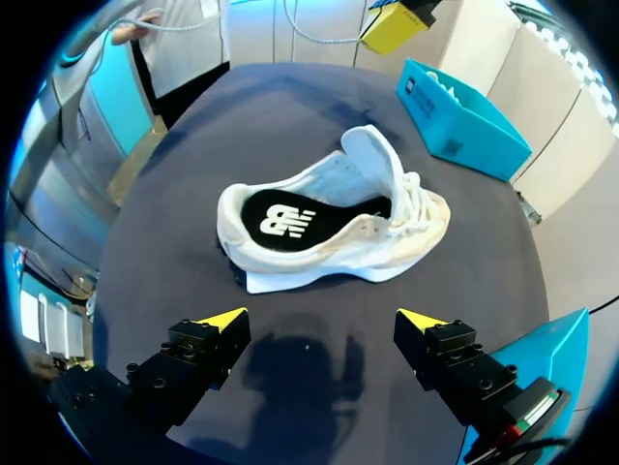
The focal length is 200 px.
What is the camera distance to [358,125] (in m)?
0.393

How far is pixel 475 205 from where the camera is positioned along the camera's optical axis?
0.328 meters

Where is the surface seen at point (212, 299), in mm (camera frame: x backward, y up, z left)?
(-217, -75, 136)

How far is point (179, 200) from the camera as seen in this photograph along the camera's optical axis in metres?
0.273

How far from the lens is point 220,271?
23.3 centimetres

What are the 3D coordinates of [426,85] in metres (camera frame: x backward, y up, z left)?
(-0.350, 0.377, -0.255)

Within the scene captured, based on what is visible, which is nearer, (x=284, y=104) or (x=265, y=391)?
(x=265, y=391)

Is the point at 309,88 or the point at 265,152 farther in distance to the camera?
the point at 309,88

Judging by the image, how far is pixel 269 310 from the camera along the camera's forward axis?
22.0cm

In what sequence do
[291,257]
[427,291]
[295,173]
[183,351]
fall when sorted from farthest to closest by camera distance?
[295,173]
[427,291]
[291,257]
[183,351]

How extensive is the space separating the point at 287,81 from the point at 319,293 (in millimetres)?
618

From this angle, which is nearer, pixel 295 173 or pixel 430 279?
pixel 430 279

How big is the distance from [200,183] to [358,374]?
1.189 feet

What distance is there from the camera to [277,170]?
311mm

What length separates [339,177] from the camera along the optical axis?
19.7 centimetres

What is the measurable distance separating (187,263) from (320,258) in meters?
0.195

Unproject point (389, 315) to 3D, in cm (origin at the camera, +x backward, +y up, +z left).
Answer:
(-22.8, -9.4, -8.1)

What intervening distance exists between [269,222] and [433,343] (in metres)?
0.162

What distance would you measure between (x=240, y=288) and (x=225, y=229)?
0.351 feet

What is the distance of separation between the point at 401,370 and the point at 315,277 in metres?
0.160

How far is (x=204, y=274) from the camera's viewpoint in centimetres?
22.9

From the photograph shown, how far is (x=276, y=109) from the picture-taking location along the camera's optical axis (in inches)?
15.76

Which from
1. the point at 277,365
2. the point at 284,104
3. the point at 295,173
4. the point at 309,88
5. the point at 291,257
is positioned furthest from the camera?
the point at 309,88
